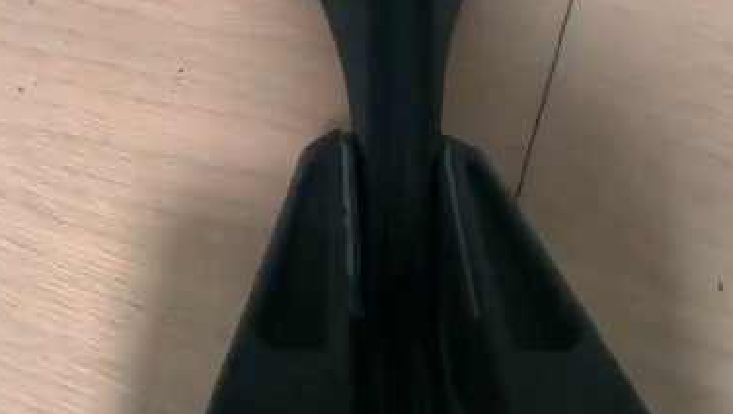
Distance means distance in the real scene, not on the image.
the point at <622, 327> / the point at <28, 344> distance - 0.135 m
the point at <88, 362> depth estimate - 0.145 m
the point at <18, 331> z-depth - 0.146 m
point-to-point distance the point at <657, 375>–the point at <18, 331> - 0.145 m
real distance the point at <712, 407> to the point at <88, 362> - 0.138 m
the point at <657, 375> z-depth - 0.145 m
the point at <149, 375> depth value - 0.145 m
